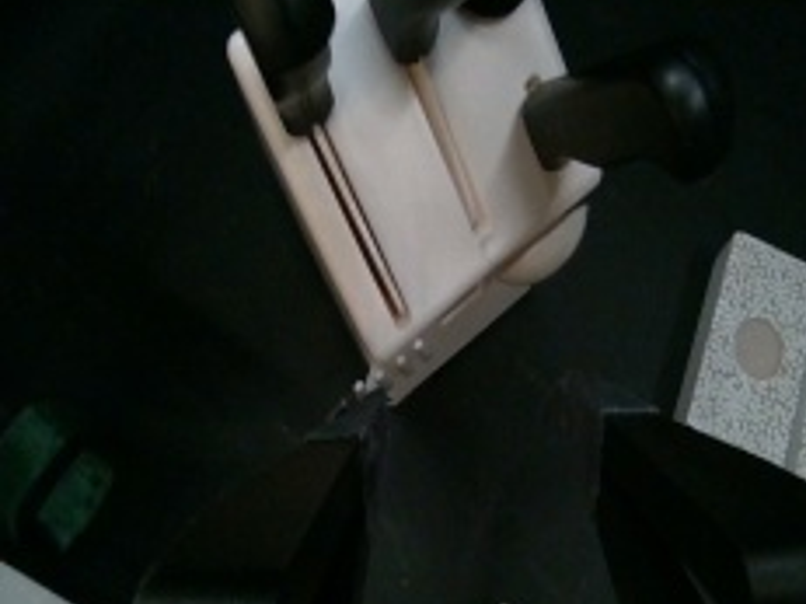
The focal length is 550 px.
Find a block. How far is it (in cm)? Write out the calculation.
Position in the image: (748, 357)
Endpoints: (699, 333), (804, 360)
Size in the image = √((804 - 699)² + (360 - 333)²) = 108 px
Actual size ≈ 3.9 cm
Depth = focal length · actual size / size in the image = 550 · 3.9 / 108 = 19.9 cm
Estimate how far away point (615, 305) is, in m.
0.24
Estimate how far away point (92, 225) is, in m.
0.27
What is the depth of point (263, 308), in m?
0.25
